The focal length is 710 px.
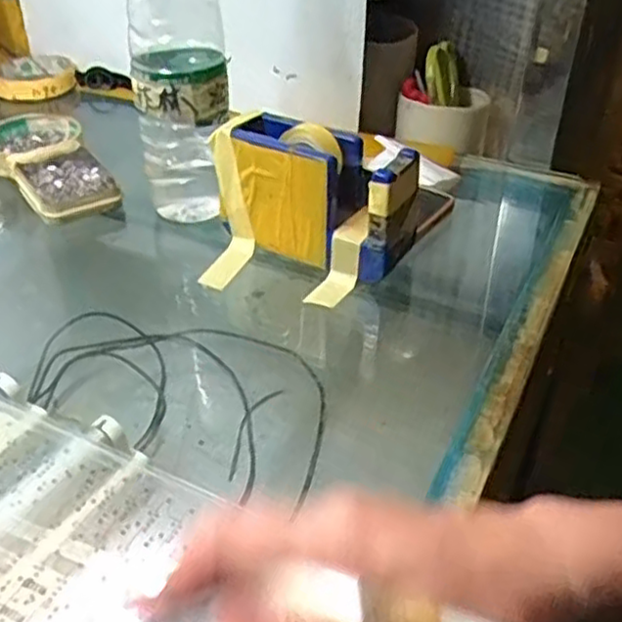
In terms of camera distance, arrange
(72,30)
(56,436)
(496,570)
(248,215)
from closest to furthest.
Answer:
1. (496,570)
2. (56,436)
3. (248,215)
4. (72,30)

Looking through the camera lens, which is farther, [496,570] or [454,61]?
[454,61]

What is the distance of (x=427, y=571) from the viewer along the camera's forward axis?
22.6cm

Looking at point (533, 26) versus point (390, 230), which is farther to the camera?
point (533, 26)

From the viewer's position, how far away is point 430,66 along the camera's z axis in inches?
25.23

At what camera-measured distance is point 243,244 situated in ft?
1.651

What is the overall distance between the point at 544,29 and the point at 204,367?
0.450 meters

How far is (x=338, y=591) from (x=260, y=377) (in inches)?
17.43

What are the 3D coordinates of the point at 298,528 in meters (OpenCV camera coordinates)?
(-0.004, 0.071, 0.238)

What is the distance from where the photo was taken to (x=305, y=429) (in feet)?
1.993

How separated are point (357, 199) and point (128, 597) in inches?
10.88

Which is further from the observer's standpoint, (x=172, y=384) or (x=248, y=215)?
(x=172, y=384)

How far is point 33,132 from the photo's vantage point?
0.651 metres

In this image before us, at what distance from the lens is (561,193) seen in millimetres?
580

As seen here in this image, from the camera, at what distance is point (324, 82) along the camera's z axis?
0.649m

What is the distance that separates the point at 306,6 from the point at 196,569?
20.48 inches

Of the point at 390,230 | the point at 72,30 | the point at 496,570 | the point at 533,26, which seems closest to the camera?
the point at 496,570

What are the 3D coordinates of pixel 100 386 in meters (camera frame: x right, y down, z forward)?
(-0.182, 0.065, 0.622)

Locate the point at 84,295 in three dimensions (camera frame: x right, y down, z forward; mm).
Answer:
(-231, -16, 728)

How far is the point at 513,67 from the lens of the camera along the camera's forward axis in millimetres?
676

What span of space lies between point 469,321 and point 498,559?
19.52 inches

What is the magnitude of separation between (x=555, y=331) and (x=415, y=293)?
18.5cm

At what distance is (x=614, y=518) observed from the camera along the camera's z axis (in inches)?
10.52
